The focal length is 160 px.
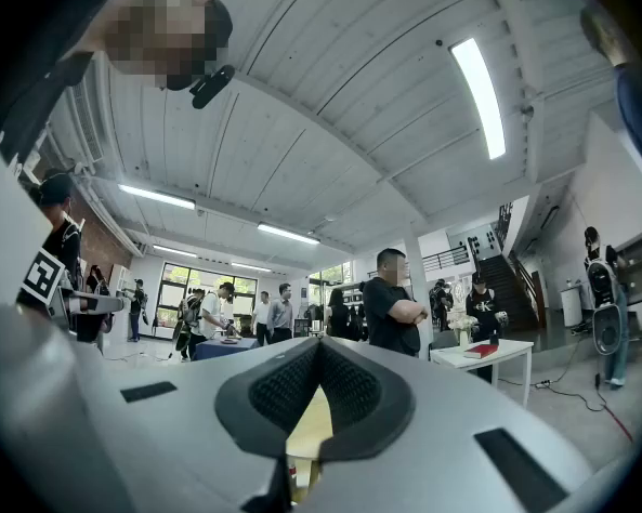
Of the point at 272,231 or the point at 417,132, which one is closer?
the point at 417,132

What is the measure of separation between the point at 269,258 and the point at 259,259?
293mm

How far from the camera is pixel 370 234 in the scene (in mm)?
3587

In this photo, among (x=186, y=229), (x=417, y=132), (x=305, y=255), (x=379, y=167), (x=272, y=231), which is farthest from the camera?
(x=305, y=255)

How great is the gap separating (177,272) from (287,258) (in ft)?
13.536

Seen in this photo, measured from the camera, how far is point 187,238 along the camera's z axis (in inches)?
137.54

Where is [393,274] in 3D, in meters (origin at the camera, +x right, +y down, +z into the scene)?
(0.518, 0.128, 1.106)

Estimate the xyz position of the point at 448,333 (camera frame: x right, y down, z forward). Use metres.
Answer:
(2.201, 1.339, 2.239)

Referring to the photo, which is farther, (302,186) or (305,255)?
(305,255)

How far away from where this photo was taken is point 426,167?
174.7cm

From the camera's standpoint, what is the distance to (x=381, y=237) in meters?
3.598

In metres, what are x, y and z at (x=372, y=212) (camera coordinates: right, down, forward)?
(0.937, -0.793, 2.818)

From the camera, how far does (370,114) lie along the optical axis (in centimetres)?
123.7

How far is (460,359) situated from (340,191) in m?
2.410

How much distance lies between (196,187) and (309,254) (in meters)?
3.256

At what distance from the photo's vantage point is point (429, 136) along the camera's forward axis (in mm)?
1340

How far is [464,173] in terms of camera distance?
5.589 ft

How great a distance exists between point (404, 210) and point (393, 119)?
5.625 feet

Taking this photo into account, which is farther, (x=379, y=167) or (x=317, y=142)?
(x=379, y=167)

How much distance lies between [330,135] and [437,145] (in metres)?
1.251

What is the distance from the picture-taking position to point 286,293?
2876 millimetres

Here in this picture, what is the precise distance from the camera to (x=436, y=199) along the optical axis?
91.13 inches

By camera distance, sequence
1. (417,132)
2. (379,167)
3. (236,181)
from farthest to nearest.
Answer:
(236,181), (379,167), (417,132)
